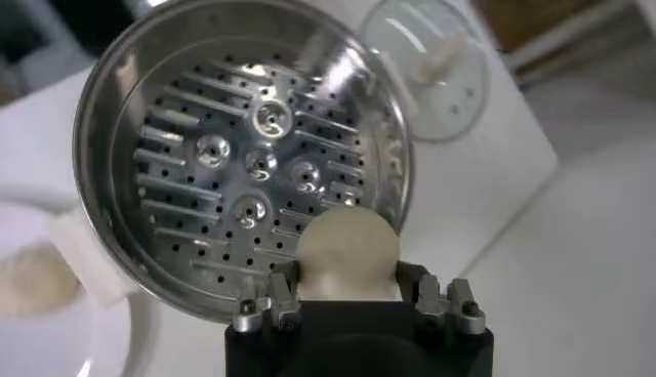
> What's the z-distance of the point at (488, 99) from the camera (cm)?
60.5 centimetres
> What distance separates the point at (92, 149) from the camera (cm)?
26.5 centimetres
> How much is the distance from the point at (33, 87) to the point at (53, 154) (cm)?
8.3 centimetres
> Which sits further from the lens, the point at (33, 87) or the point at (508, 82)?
the point at (508, 82)
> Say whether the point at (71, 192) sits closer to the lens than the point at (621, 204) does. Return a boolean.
true
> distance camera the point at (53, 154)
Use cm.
40.8 centimetres
